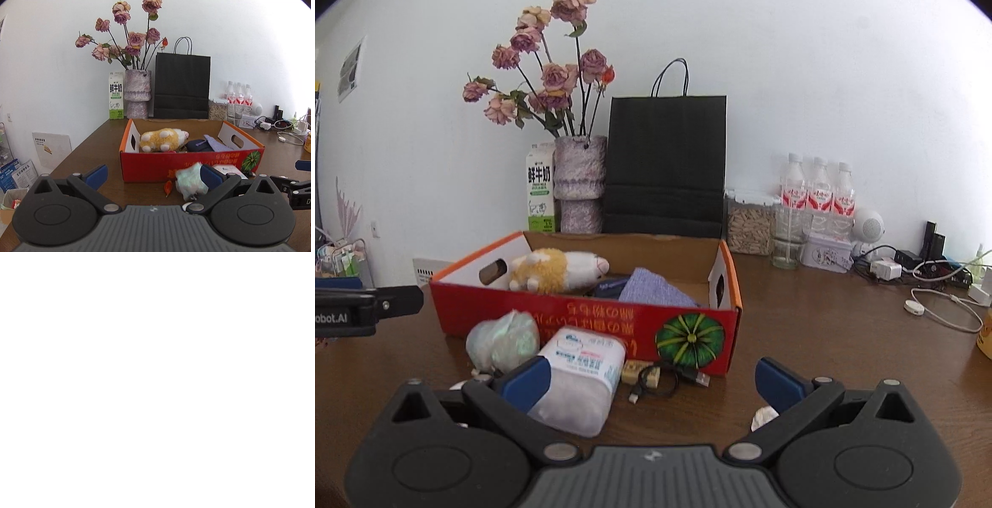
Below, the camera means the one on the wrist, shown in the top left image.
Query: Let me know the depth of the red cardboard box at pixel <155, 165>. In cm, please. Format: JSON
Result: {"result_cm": 25.5}
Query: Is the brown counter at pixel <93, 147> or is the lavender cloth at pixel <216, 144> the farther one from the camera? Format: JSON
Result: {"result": "brown counter"}
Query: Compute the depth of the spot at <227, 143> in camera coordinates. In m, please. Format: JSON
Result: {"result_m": 0.428}
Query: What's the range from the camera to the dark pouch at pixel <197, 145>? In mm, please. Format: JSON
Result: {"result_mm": 365}
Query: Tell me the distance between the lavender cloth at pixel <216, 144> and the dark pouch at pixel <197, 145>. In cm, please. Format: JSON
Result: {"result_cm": 5.0}
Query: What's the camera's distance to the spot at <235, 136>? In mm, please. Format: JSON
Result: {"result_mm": 408}
